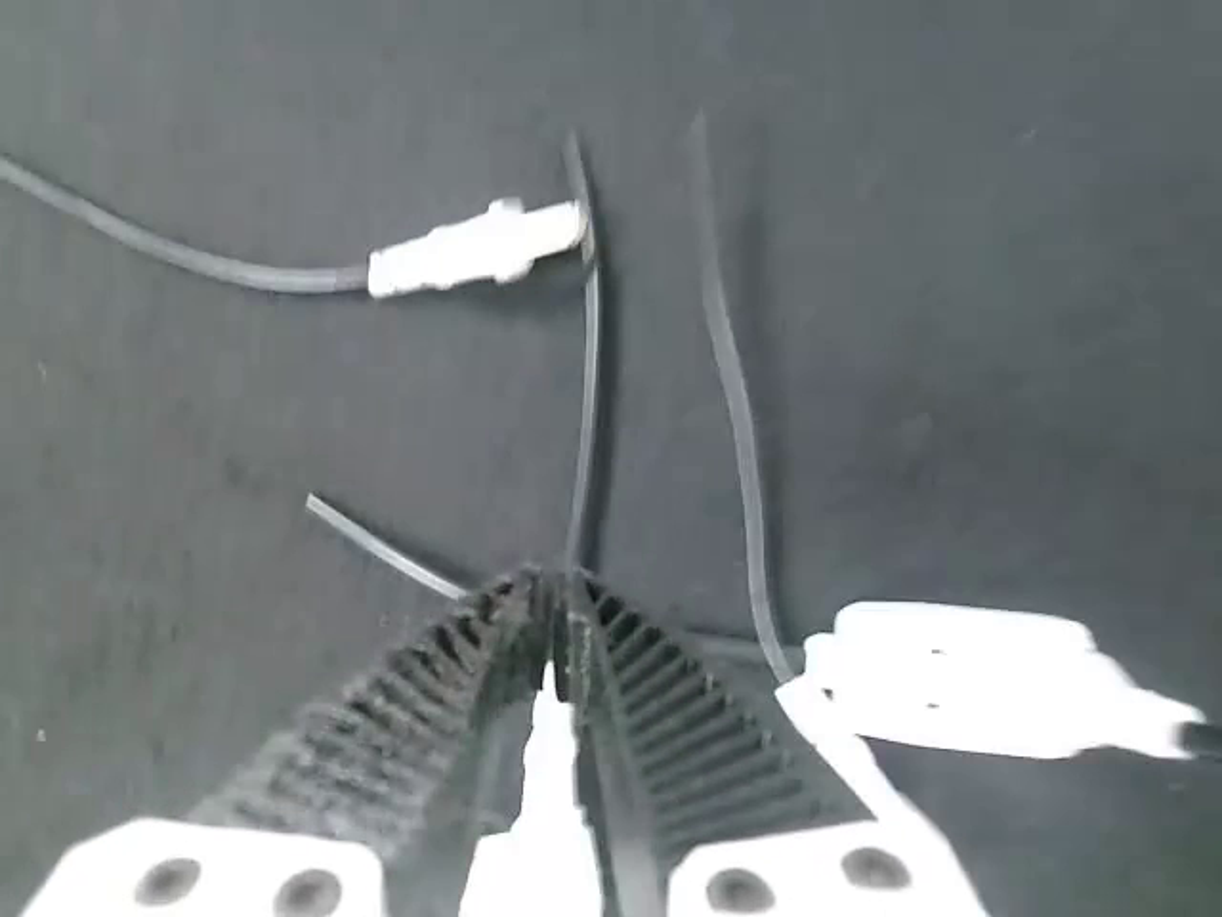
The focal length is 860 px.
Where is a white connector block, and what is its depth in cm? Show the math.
Position in the image: (499, 243)
Edges: (375, 295), (581, 209)
Apparent span = sqrt((581 - 375)^2 + (295 - 209)^2) = 223 px
Actual span: about 5.6 cm
Depth = focal length * actual span / apparent span = 860 * 5.6 / 223 = 21.6 cm
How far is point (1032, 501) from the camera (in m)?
0.21
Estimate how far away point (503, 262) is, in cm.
21.1
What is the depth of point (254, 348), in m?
0.22
